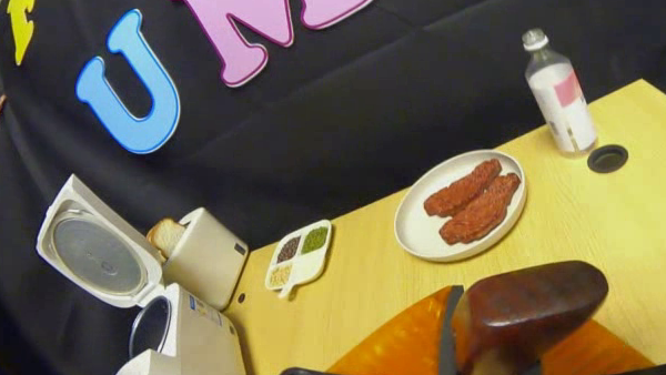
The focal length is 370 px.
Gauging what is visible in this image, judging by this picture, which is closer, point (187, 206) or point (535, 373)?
point (535, 373)

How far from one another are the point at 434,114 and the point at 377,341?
604 mm

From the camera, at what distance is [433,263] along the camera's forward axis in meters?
0.445

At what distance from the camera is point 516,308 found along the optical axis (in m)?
0.063

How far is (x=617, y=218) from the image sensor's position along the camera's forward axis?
11.22 inches

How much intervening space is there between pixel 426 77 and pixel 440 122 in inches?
4.20

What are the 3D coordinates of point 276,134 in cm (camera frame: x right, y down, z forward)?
(-12.0, -11.6, 73.2)

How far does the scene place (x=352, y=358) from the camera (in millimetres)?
98

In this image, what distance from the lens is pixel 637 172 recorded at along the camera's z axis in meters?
0.297

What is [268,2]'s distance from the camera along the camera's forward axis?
0.574 meters

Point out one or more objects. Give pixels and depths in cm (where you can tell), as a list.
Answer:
- cooker (178, 362)
- white box (211, 256): 75.5 cm
- small bottle (561, 95): 33.7 cm
- spoon (533, 312): 6.0 cm

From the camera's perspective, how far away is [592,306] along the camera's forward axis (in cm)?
5.5

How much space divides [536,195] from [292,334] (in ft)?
1.439

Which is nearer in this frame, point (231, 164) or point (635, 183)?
point (635, 183)

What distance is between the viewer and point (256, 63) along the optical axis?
0.649 m

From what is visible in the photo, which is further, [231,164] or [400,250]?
[231,164]

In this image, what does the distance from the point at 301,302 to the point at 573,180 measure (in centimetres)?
47.1

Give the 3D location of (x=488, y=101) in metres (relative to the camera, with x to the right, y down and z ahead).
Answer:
(0.290, -0.184, 0.605)
